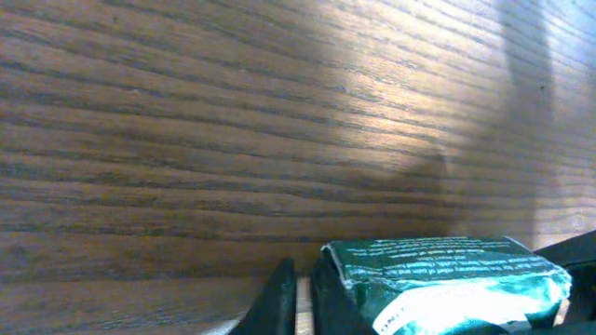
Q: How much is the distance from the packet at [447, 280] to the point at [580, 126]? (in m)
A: 0.187
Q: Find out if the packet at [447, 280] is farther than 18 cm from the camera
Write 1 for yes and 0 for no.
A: 0
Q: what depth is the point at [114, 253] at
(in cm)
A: 7.4
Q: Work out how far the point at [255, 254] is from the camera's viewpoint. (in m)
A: 0.092
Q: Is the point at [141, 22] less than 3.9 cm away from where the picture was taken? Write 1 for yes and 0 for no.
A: 0
